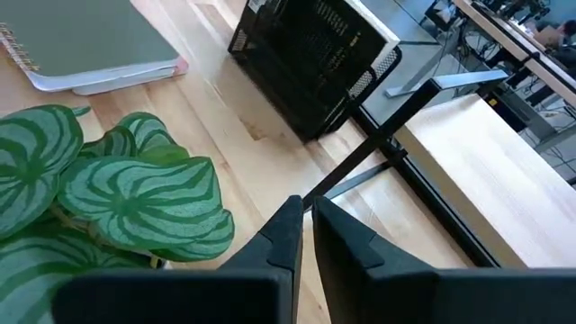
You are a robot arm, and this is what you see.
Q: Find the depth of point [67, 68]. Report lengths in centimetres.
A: 23.2
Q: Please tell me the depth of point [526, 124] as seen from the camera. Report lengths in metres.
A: 2.038
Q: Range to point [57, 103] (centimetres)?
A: 25.4
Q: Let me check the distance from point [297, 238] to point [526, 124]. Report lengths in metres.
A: 2.604
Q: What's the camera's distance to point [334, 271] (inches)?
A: 3.0
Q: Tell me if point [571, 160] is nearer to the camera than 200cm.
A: No.
